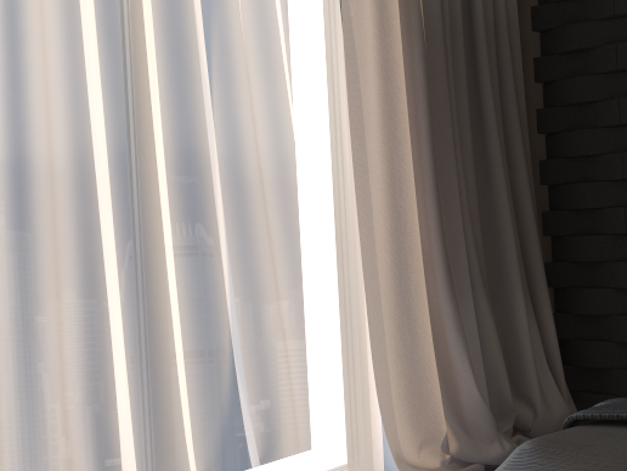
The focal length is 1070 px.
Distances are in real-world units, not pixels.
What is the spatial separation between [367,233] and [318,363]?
460 mm

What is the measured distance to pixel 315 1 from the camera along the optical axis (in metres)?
3.36

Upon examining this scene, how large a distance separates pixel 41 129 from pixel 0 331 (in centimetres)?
48

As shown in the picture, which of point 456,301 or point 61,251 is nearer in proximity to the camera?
point 61,251

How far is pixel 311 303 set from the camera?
332 cm

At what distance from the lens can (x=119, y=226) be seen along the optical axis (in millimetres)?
2885

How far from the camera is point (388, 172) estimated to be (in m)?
3.57

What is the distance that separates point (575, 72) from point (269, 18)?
1.32 m

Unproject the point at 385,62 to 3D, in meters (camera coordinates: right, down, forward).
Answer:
(0.24, -0.58, 3.57)

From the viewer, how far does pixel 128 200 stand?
2.87m

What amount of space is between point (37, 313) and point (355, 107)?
1.28m

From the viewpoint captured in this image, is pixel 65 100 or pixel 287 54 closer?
pixel 65 100

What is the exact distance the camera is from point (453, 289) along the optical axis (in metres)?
3.60

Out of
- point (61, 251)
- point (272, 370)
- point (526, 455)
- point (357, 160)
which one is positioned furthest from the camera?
point (357, 160)

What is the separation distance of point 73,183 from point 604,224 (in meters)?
1.99

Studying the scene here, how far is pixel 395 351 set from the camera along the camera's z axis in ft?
11.7

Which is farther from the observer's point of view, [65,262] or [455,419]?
[455,419]

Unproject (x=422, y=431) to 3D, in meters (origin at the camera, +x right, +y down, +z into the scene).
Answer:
(0.36, 0.66, 3.60)

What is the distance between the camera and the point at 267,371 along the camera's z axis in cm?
320

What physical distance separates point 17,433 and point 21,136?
69 centimetres

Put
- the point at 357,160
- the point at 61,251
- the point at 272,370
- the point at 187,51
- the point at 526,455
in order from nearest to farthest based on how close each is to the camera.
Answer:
the point at 526,455 < the point at 61,251 < the point at 187,51 < the point at 272,370 < the point at 357,160

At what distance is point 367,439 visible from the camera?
354 cm

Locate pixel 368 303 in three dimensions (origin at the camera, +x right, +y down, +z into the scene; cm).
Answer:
(18, 22, 351)
